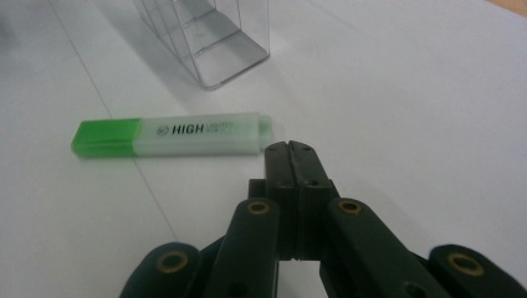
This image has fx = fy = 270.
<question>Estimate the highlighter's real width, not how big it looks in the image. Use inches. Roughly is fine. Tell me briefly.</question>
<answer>Just about 1 inch.</answer>
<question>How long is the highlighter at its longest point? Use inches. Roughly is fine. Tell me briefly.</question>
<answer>Around 5 inches, longest side.</answer>
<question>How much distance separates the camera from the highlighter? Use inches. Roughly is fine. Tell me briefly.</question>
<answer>About 6 inches.</answer>
